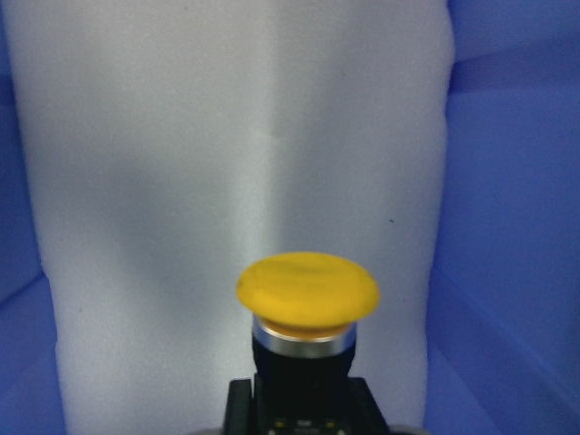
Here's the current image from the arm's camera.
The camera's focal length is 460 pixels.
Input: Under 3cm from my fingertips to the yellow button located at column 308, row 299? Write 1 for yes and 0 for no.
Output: 0
